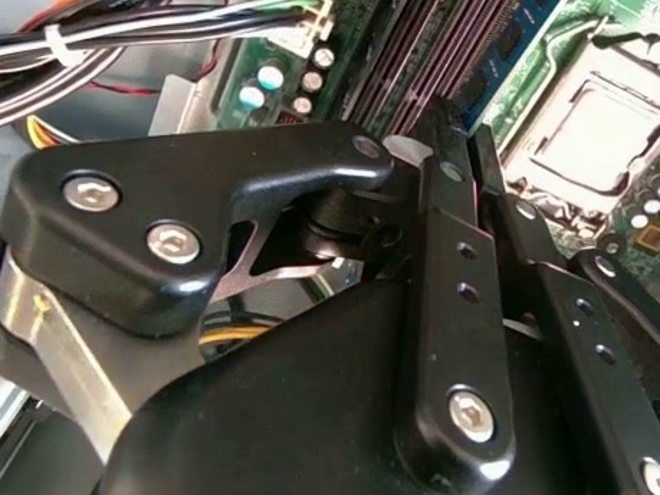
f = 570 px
If the image were flipped top to bottom before planning, on which side, right or left, would the processor socket appear?
Answer:
Right.
If I pad the canvas so the processor socket ends up centred, which side needs no padding, left or right?
Answer:
Left.
